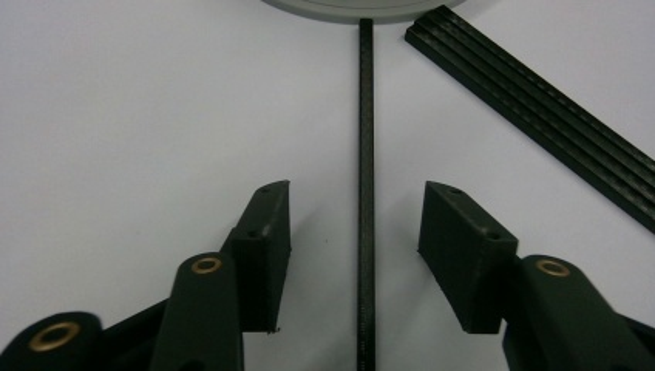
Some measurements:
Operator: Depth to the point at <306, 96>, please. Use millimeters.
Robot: Approximately 137 millimeters.
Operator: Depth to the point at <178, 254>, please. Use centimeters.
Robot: 11.1 centimeters from the camera.
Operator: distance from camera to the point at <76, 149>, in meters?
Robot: Looks like 0.128 meters.
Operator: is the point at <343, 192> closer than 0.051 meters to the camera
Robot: no
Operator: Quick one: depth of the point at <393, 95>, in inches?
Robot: Maybe 5.4 inches.
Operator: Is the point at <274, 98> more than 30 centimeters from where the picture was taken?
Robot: no
